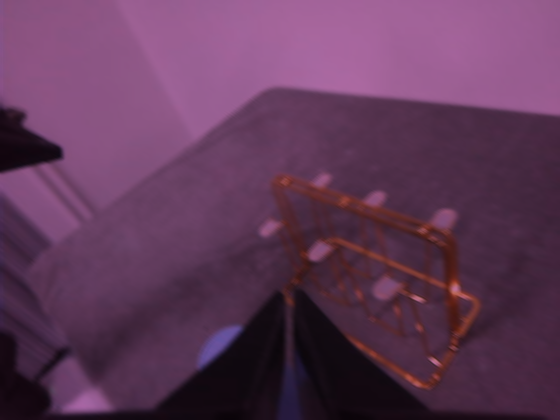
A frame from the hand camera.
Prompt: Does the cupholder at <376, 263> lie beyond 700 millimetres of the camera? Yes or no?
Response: no

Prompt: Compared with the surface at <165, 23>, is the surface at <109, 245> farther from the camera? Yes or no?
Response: no

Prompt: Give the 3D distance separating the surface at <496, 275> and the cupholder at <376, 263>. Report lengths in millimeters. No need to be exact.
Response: 148 millimetres

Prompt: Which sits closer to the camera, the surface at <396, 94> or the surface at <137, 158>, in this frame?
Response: the surface at <396, 94>

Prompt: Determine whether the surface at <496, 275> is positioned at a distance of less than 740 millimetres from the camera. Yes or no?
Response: yes

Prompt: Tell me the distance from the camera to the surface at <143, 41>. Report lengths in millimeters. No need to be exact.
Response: 1384 millimetres

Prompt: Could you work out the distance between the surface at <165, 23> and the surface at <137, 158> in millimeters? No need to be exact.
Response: 487 millimetres

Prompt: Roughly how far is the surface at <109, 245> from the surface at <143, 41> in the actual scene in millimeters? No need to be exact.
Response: 898 millimetres

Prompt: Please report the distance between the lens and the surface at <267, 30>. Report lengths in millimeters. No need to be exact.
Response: 992 millimetres

